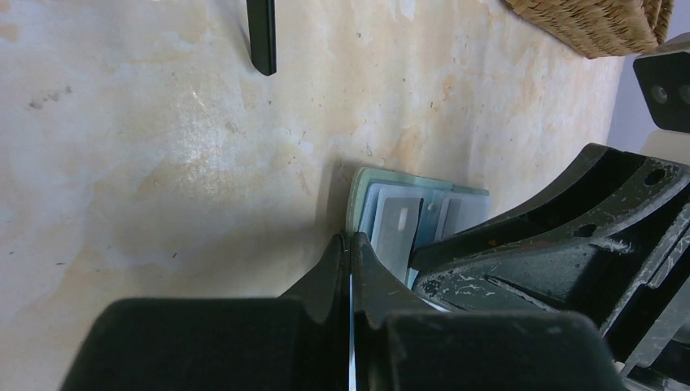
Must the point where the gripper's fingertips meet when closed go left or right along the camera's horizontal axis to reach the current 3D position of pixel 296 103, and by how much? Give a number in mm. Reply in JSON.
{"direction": "left", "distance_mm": 20}

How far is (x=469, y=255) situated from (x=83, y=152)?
0.524ft

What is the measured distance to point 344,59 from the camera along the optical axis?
14.2cm

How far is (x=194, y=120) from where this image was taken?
0.105 m

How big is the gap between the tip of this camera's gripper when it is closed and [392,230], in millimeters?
32

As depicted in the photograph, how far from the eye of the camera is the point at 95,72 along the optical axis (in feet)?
0.282

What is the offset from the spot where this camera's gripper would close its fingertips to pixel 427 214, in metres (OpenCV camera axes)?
(0.043, -0.009, 0.046)

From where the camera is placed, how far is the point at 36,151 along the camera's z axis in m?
0.081

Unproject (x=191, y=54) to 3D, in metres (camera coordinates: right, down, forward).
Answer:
(-0.046, -0.041, 0.101)

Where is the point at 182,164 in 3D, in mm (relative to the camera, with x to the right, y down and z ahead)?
(-51, -9, 105)

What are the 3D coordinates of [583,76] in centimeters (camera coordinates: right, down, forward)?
(26.3, -13.5, 39.4)

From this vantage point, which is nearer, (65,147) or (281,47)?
(65,147)

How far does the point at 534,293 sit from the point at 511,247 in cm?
2.5

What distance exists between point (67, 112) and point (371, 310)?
3.36 inches

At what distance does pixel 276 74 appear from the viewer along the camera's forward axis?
12.1cm

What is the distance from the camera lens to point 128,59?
9.0 centimetres

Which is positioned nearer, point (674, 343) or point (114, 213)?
point (114, 213)

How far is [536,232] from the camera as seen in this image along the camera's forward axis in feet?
0.583

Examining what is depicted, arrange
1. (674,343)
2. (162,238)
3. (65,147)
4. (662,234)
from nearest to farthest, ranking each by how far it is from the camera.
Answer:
1. (65,147)
2. (162,238)
3. (662,234)
4. (674,343)

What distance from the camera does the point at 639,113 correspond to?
1.888 feet

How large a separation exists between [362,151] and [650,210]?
0.384 ft

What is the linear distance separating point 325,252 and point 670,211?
13.5 centimetres

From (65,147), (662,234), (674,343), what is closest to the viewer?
(65,147)

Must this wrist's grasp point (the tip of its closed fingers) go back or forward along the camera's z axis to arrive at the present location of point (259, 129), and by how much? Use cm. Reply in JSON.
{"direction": "back", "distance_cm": 2.8}

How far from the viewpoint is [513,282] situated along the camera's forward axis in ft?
0.540

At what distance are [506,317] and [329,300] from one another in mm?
52
